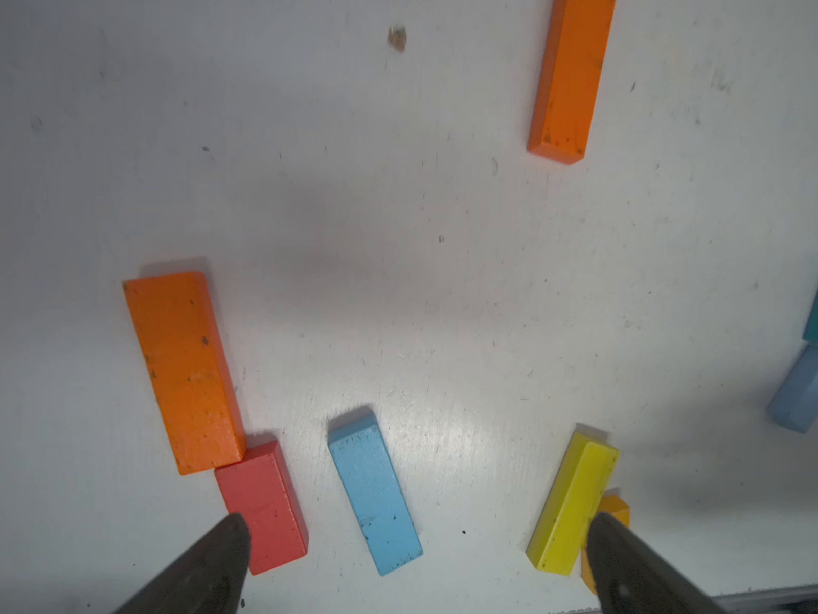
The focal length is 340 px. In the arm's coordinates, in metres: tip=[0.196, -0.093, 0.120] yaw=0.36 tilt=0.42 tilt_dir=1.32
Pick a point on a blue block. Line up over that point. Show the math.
Blue block: pixel (358, 448)
Where the gripper would land: (352, 395)
Error right in the picture ≈ 0.000 m
Error up in the picture ≈ -0.025 m
Picture right, in the arm's axes = (cos(yaw), sin(yaw)) = (cos(0.36), sin(0.36)) = (0.936, 0.352)
Picture up, in the arm's axes = (-sin(yaw), cos(yaw)) = (-0.352, 0.936)
Move = error right × picture right + error up × picture up = 0.000 × (0.936, 0.352) + (-0.025) × (-0.352, 0.936) = (0.009, -0.023) m
New position = tip + move = (0.196, -0.093) + (0.009, -0.023) = (0.205, -0.116) m
Length of the move = √(0.009² + (-0.023)²) = 0.025 m
Lined up to begin with (within 0.02 m)? 0.025 ≥ 0.02, so no
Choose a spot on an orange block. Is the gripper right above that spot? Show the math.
Orange block: pixel (170, 305)
Where the gripper would land: (352, 395)
Error right in the picture ≈ -0.085 m
Error up in the picture ≈ 0.051 m
Picture right, in the arm's axes = (cos(yaw), sin(yaw)) = (cos(0.36), sin(0.36)) = (0.936, 0.352)
Picture up, in the arm's axes = (-sin(yaw), cos(yaw)) = (-0.352, 0.936)
Move = error right × picture right + error up × picture up = -0.085 × (0.936, 0.352) + 0.051 × (-0.352, 0.936) = (-0.098, 0.018) m
New position = tip + move = (0.196, -0.093) + (-0.098, 0.018) = (0.098, -0.075) m
Length of the move = √((-0.098)² + 0.018²) = 0.100 m
Lined up (within 0.02 m)? 0.100 ≥ 0.02, so no
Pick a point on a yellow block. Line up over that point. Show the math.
Yellow block: pixel (589, 461)
Where the gripper would land: (352, 395)
Error right in the picture ≈ 0.154 m
Error up in the picture ≈ -0.051 m
Picture right, in the arm's axes = (cos(yaw), sin(yaw)) = (cos(0.36), sin(0.36)) = (0.936, 0.352)
Picture up, in the arm's axes = (-sin(yaw), cos(yaw)) = (-0.352, 0.936)
Move = error right × picture right + error up × picture up = 0.154 × (0.936, 0.352) + (-0.051) × (-0.352, 0.936) = (0.162, 0.006) m
New position = tip + move = (0.196, -0.093) + (0.162, 0.006) = (0.358, -0.087) m
Length of the move = √(0.162² + 0.006²) = 0.162 m
Lined up to begin with (within 0.02 m)? 0.162 ≥ 0.02, so no
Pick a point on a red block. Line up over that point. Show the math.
Red block: pixel (255, 482)
Where the gripper would land: (352, 395)
Error right in the picture ≈ -0.054 m
Error up in the picture ≈ -0.038 m
Picture right, in the arm's axes = (cos(yaw), sin(yaw)) = (cos(0.36), sin(0.36)) = (0.936, 0.352)
Picture up, in the arm's axes = (-sin(yaw), cos(yaw)) = (-0.352, 0.936)
Move = error right × picture right + error up × picture up = -0.054 × (0.936, 0.352) + (-0.038) × (-0.352, 0.936) = (-0.037, -0.055) m
New position = tip + move = (0.196, -0.093) + (-0.037, -0.055) = (0.159, -0.148) m
Length of the move = √((-0.037)² + (-0.055)²) = 0.066 m
Lined up to begin with (within 0.02 m)? 0.066 ≥ 0.02, so no
